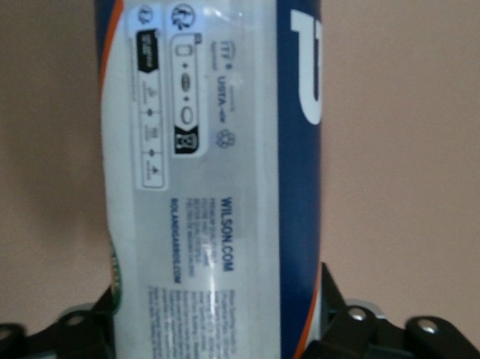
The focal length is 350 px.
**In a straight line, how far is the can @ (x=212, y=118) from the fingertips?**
4.1in away.

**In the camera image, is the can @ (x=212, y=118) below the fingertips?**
No.

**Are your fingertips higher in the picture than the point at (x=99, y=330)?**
Yes.

